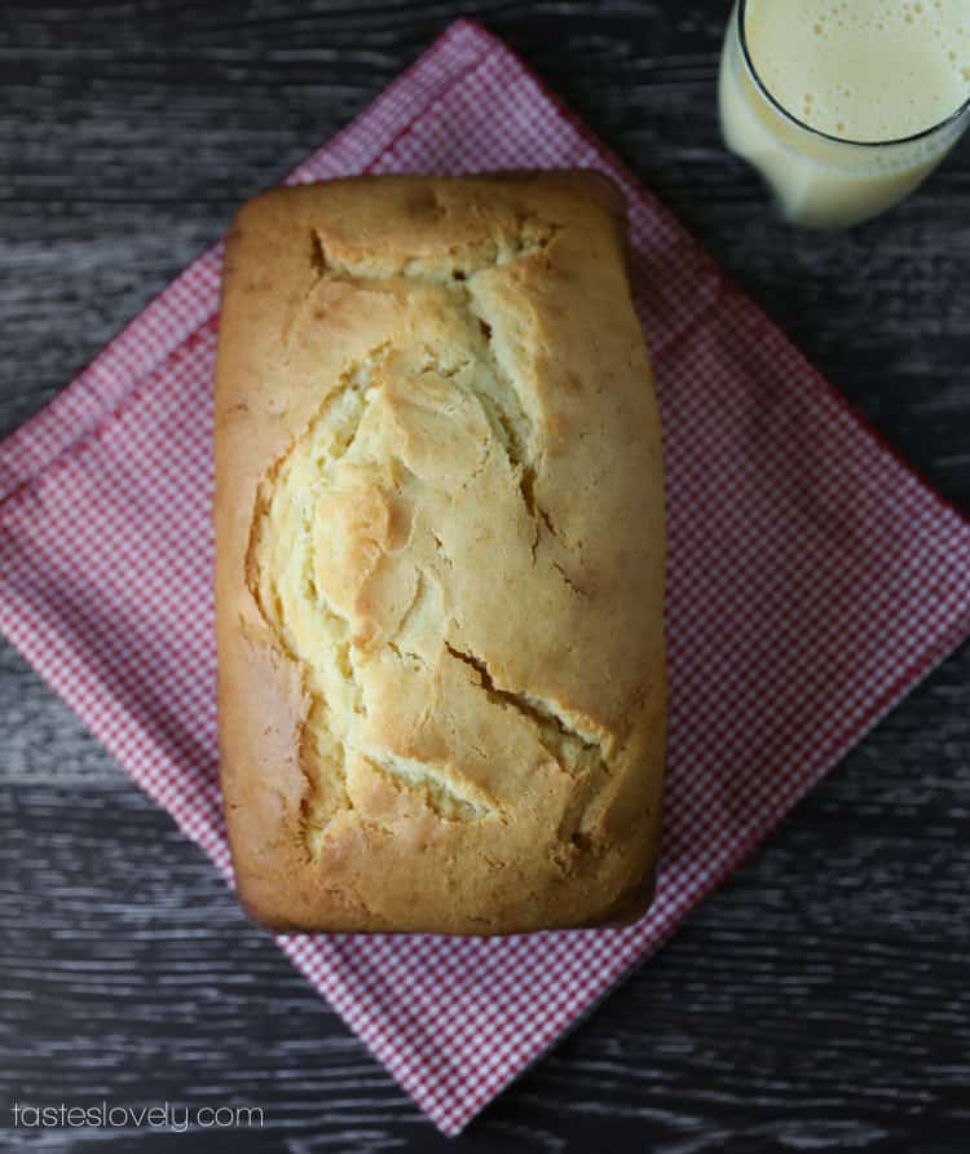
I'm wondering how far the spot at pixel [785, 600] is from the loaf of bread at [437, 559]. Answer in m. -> Just about 0.152 m.
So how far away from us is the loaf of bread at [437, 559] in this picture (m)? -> Approximately 0.495 m.
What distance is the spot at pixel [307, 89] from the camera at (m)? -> It's 0.614 m away.
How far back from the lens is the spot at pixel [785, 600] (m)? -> The camera is 0.594 m from the spot at pixel [785, 600].
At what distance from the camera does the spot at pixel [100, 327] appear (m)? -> Roughly 0.611 m from the viewpoint.
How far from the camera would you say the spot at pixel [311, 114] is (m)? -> Somewhere near 0.615 m.
